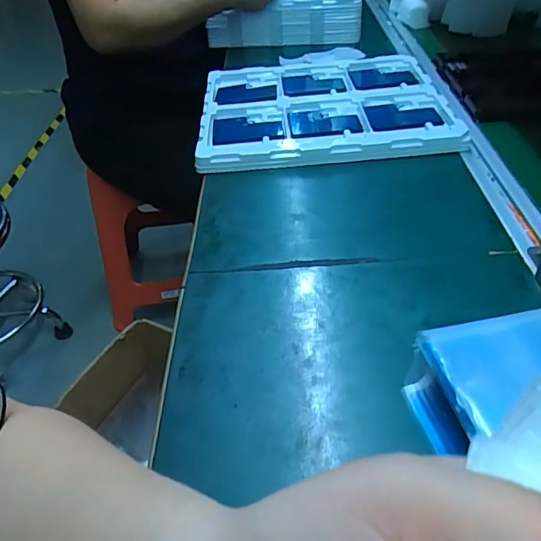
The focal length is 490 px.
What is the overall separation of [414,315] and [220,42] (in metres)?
0.724

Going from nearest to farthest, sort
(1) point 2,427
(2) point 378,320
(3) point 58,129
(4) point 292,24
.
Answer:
(1) point 2,427 → (2) point 378,320 → (4) point 292,24 → (3) point 58,129

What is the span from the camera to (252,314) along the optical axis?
0.400m

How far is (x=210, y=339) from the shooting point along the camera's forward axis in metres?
0.383

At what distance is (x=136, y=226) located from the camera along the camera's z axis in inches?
59.62

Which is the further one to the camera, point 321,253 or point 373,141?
point 373,141

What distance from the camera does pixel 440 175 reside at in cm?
53.4

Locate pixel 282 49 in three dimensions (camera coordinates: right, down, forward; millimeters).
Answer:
(22, -393, 871)

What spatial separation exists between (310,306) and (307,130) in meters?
0.300

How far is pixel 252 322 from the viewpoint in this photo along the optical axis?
0.393 meters

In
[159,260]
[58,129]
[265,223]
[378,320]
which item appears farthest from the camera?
[58,129]

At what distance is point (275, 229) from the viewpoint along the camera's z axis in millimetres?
477

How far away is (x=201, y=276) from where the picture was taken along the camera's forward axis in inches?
17.19

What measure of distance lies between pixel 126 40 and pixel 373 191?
526 millimetres

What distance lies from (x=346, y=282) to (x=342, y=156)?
0.205 metres

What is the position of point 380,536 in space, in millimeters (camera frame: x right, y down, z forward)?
(25, 60, 110)

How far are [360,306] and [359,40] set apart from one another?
0.655m

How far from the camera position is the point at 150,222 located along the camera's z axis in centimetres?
149.2

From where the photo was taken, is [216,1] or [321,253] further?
[216,1]

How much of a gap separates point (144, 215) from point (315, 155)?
989mm

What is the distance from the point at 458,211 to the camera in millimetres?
476

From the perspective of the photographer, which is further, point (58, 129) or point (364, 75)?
point (58, 129)

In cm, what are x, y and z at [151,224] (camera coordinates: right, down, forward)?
(-36.4, -14.1, 149.8)
